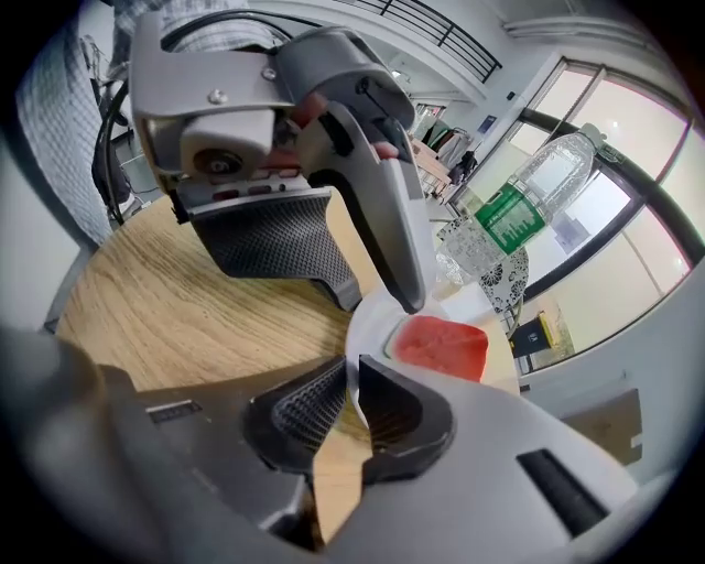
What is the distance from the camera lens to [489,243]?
0.18m

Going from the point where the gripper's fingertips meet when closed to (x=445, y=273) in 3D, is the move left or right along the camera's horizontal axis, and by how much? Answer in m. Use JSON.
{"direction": "right", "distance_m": 0.155}

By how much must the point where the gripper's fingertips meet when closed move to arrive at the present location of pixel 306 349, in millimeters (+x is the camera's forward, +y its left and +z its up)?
(1, 25, 2)

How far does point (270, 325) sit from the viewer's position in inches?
4.16

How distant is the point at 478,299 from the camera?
0.861ft

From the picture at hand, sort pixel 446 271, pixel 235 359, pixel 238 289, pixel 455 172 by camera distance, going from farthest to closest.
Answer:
pixel 455 172 > pixel 446 271 > pixel 238 289 > pixel 235 359

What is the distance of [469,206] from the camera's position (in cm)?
271.5

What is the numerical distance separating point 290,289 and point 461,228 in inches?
9.95

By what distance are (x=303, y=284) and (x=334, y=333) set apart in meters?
0.05

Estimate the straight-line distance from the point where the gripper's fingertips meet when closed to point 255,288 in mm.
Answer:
80

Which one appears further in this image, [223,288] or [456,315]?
[456,315]

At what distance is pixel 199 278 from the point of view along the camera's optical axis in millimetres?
97

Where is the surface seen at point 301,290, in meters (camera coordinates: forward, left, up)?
(0.131, 0.041, -0.011)

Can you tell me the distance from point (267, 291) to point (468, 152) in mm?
3703

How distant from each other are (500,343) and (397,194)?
32.2 cm

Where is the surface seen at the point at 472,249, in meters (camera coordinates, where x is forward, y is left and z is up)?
(0.203, -0.167, 0.038)

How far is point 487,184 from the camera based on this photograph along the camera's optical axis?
2330 millimetres

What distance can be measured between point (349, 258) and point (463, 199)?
3.86 m

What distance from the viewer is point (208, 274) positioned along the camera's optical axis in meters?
0.10

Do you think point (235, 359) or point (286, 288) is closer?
point (235, 359)

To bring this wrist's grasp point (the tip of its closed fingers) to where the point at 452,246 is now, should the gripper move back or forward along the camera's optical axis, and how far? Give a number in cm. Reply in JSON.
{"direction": "forward", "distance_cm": 12.8}

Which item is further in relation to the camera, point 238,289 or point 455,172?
point 455,172

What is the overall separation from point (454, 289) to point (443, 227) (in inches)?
18.32

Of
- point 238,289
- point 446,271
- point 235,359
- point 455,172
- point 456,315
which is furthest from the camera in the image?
point 455,172

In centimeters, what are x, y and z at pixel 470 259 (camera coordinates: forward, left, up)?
(20.7, -16.7, 2.4)

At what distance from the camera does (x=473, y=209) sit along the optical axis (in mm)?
2637

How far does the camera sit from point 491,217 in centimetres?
17.1
